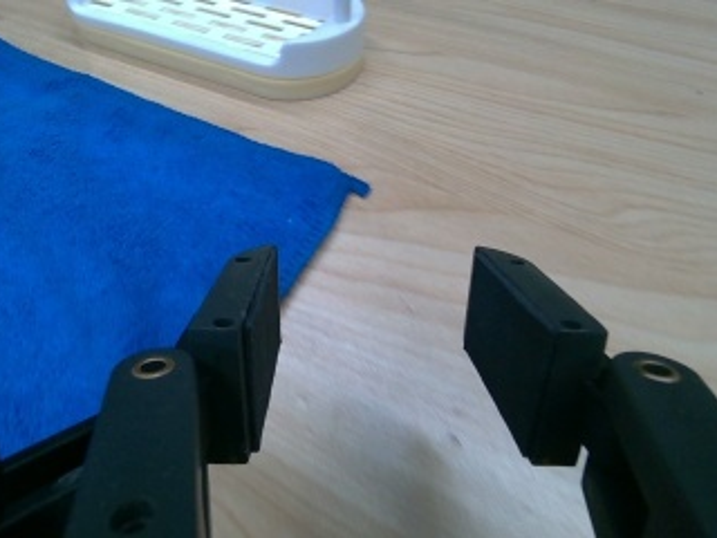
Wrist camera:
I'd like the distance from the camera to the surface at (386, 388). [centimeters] approx. 13.5 centimeters
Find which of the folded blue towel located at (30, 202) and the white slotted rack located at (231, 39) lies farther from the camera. the white slotted rack
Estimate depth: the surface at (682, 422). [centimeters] approx. 5.9 centimeters
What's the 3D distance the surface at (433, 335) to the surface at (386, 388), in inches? approx. 0.9 inches
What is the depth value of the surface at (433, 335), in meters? approx. 0.146 meters
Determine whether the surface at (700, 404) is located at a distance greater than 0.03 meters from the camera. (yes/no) yes
